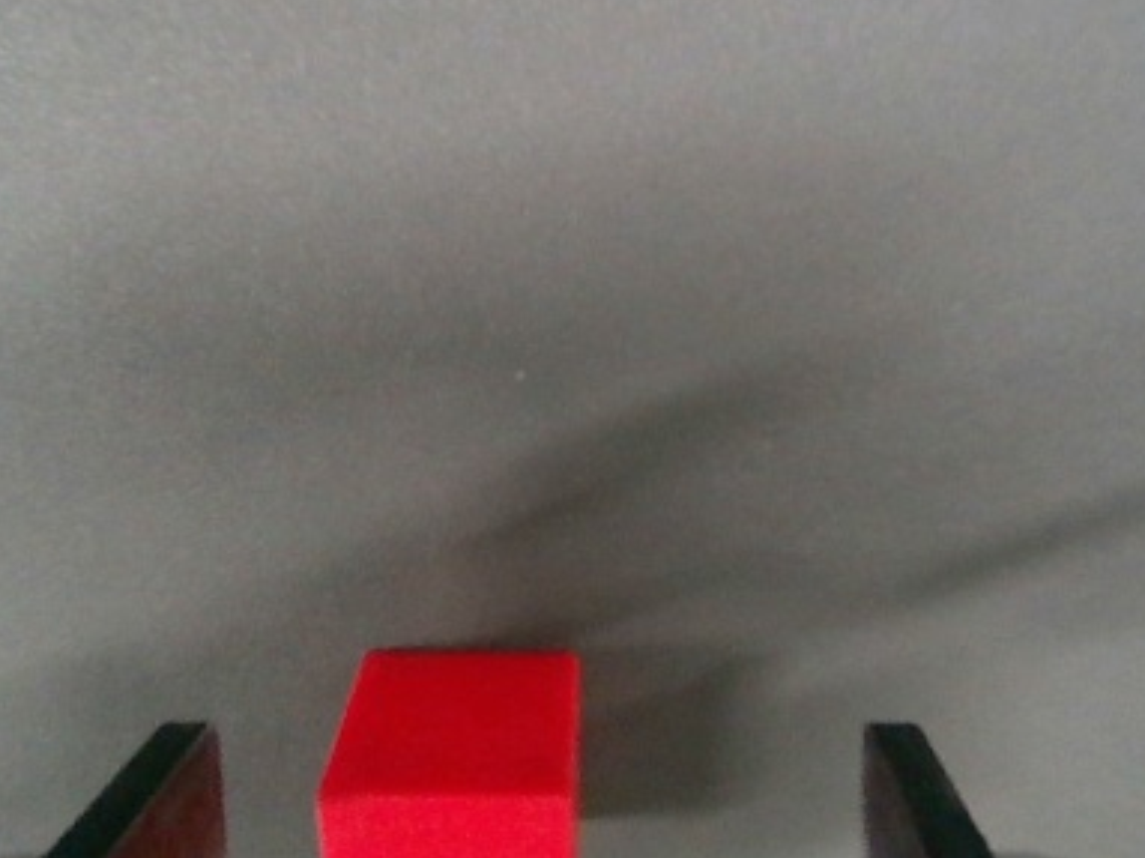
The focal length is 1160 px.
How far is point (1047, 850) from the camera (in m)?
0.197
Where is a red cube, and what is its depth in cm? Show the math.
Pixel: (449, 790)
Edge pixels: (318, 817), (575, 817)
Size in the image = 575 - 318 = 257 px
Physical size ≈ 3.4 cm
Distance from the camera = focal length · physical size / size in the image = 1160 · 3.4 / 257 = 15.3 cm
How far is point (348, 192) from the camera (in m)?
0.161
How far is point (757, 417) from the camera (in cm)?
17.1
